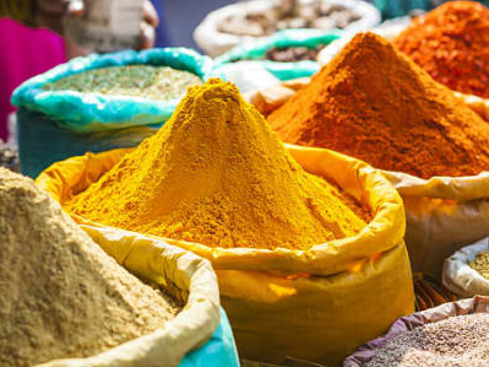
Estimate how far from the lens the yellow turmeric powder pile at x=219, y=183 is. ~1.8m.
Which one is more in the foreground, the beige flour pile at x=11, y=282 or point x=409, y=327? The beige flour pile at x=11, y=282.
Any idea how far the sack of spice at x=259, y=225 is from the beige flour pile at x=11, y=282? ~0.3m.
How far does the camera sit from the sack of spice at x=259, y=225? ~1.8m.
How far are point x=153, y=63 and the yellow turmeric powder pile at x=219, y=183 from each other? ~0.6m.
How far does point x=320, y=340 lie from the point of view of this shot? ~1.8m.
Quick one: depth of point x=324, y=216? ~1.8m.
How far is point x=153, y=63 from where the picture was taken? ~2.3m.
